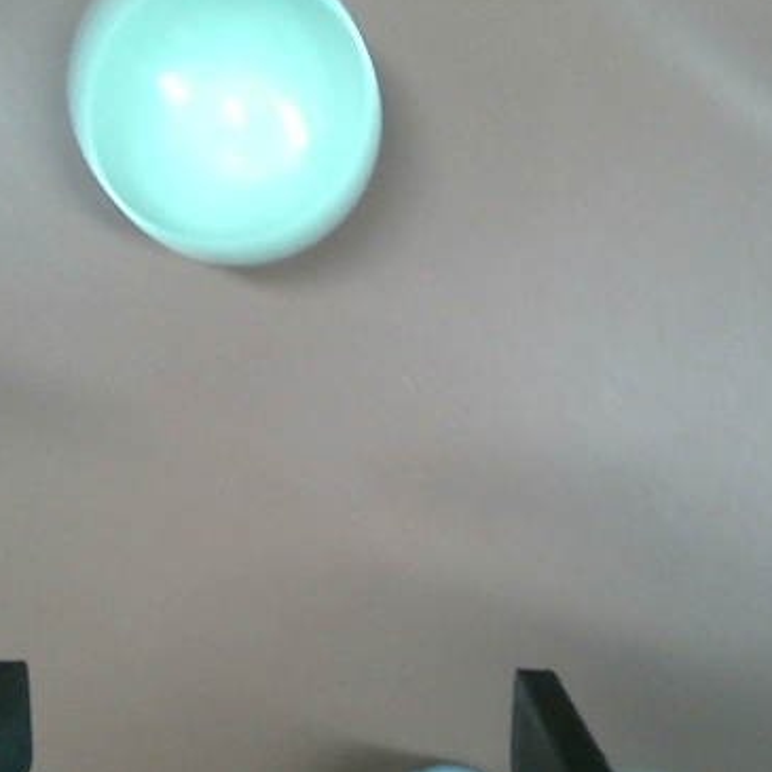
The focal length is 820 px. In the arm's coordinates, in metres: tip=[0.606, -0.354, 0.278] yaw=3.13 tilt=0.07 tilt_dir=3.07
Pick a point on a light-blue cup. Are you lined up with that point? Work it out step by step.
Light-blue cup: at (225, 106)
Where the gripper would land: (270, 469)
Error right in the picture ≈ -0.018 m
Error up in the picture ≈ 0.188 m
Picture right, in the arm's axes = (cos(yaw), sin(yaw)) = (cos(3.13), sin(3.13)) = (-1.000, 0.012)
Picture up, in the arm's axes = (-sin(yaw), cos(yaw)) = (-0.012, -1.000)
Move = error right * picture right + error up * picture up = -0.018 * (-1.000, 0.012) + 0.188 * (-0.012, -1.000) = (0.016, -0.188) m
Goal = tip + move = (0.606, -0.354) + (0.016, -0.188) = (0.622, -0.542) m
Length of the move = sqrt(0.016^2 + (-0.188)^2) = 0.189 m
Lined up (within 0.02 m)? 0.189 >= 0.02, so no
